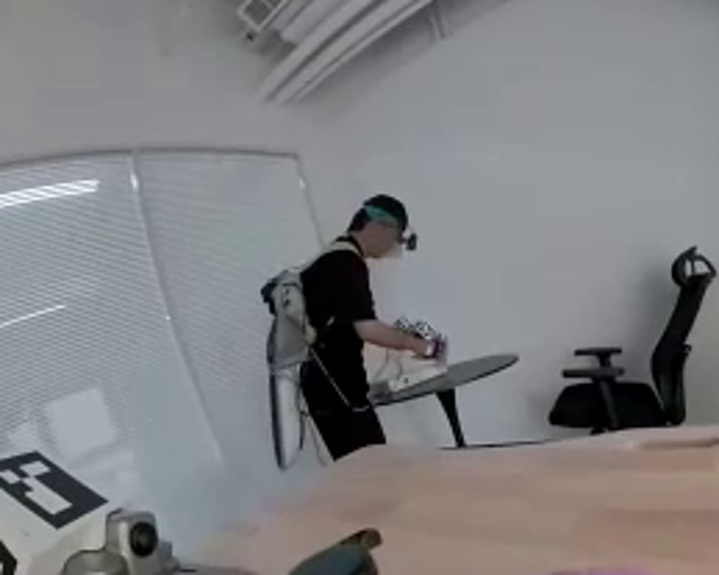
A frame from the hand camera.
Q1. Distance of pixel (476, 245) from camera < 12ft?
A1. yes

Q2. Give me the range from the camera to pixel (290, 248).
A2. Relative to the camera, pixel (290, 248) sits at a depth of 9.3ft.

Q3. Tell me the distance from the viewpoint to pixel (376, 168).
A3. The z-distance from the camera to pixel (376, 168) is 9.5ft.

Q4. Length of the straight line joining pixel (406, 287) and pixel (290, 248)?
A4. The distance of pixel (406, 287) from pixel (290, 248) is about 2.5ft.

